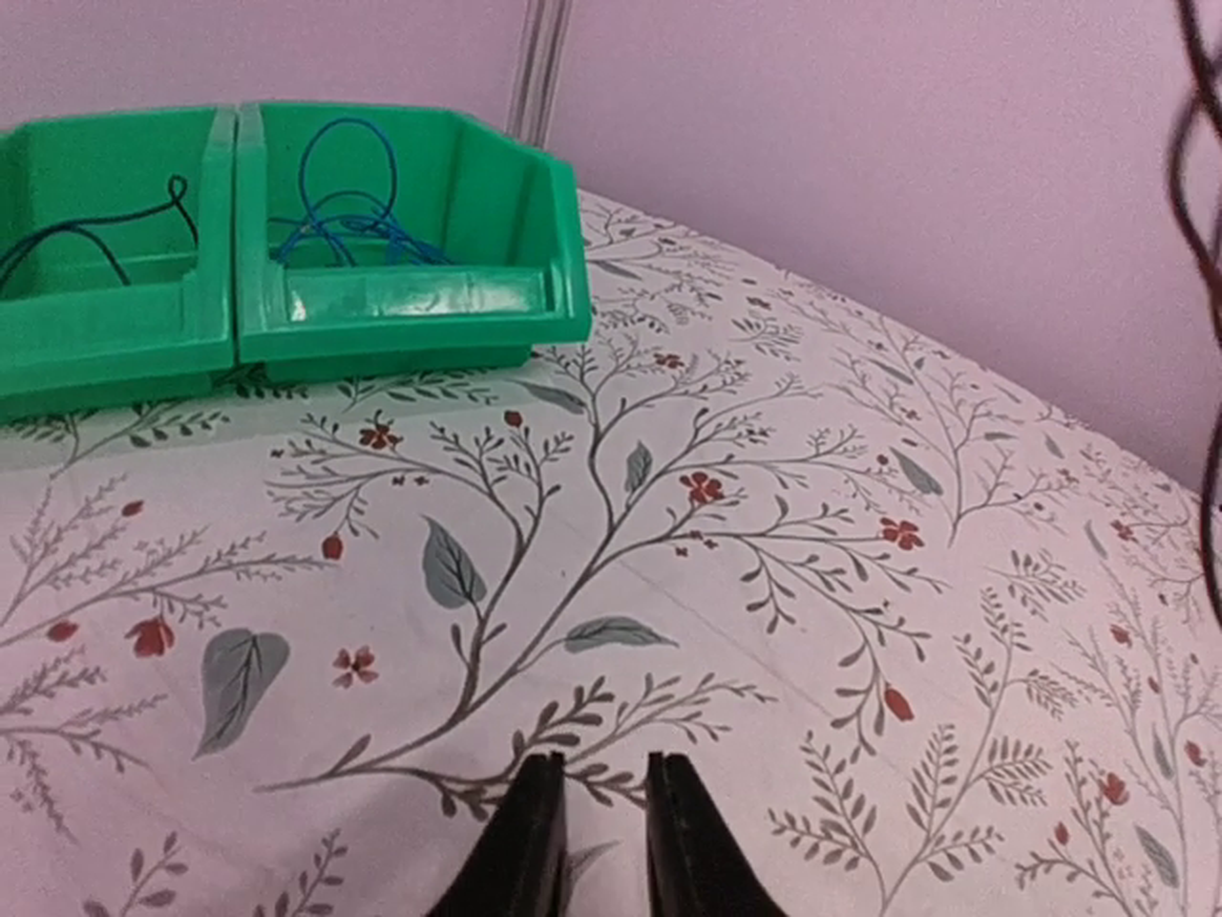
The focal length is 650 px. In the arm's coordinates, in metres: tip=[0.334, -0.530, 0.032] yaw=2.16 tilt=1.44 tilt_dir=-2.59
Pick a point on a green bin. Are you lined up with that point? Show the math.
Green bin: pixel (485, 199)
Where the gripper would land if it went straight down: (574, 841)
Gap right in the picture ≈ -0.060 m
Gap up in the picture ≈ 0.241 m
Picture right, in the arm's axes = (cos(yaw), sin(yaw)) = (cos(2.16), sin(2.16)) = (-0.556, 0.831)
Picture up, in the arm's axes = (-sin(yaw), cos(yaw)) = (-0.831, -0.556)
Move = gap right × picture right + gap up × picture up = -0.060 × (-0.556, 0.831) + 0.241 × (-0.831, -0.556) = (-0.167, -0.184) m
Goal = tip + move = (0.334, -0.530) + (-0.167, -0.184) = (0.167, -0.714) m
Distance to move = √((-0.167)² + (-0.184)²) = 0.248 m
Lined up (within 0.02 m)? 0.248 ≥ 0.02, so no
